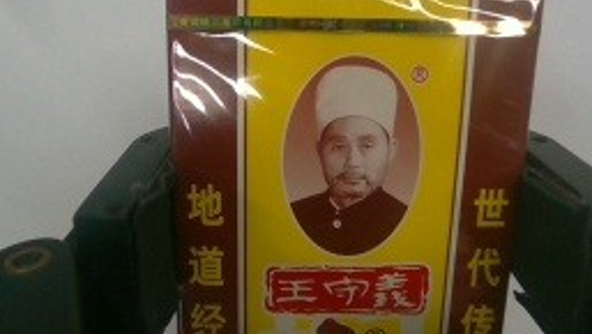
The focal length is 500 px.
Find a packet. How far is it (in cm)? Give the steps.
Position in the image: (351, 90)
Edges: (176, 195), (512, 195)
Size in pixels = 512 - 176 = 336 px
Real size ≈ 5.5 cm
Depth = focal length * real size / size in pixels = 500 * 5.5 / 336 = 8.2 cm
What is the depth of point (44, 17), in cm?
18.0
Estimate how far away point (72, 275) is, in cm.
6.3
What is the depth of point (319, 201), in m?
0.081
